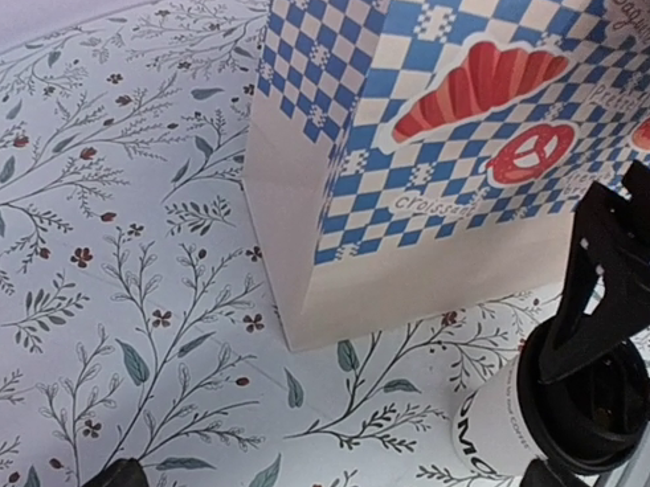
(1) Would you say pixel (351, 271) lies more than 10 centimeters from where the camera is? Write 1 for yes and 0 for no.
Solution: 1
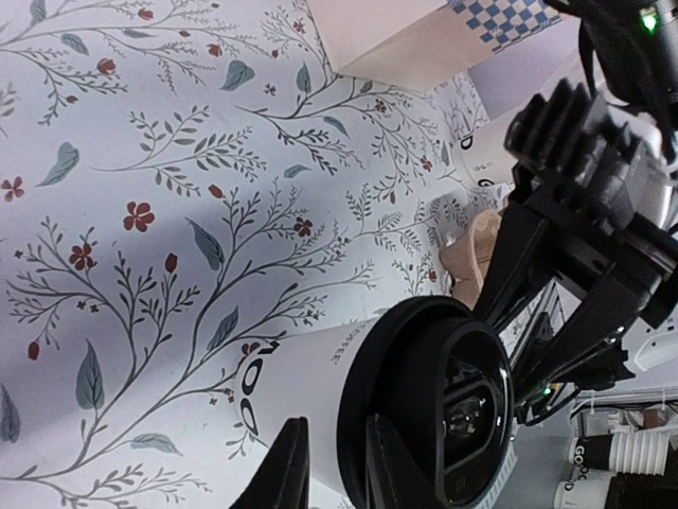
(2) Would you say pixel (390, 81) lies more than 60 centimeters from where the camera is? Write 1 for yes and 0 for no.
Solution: 0
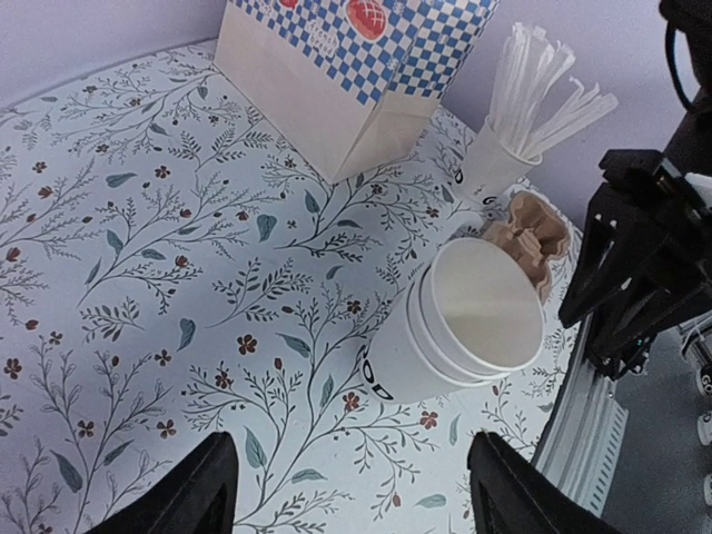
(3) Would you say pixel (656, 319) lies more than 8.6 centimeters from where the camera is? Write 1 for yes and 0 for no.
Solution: 1
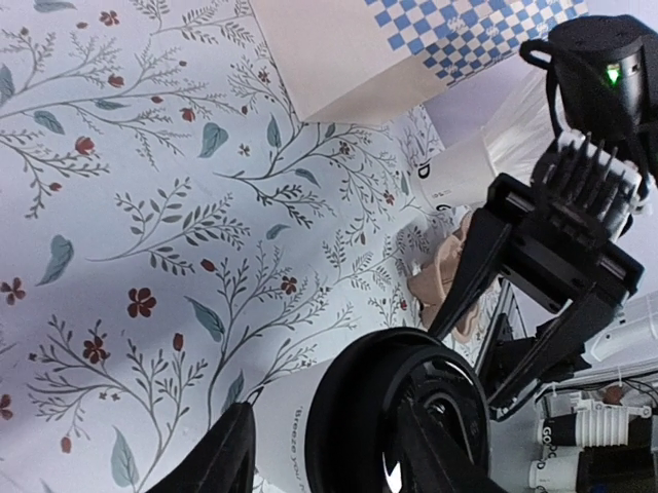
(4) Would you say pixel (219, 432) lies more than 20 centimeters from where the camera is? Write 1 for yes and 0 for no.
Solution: 0
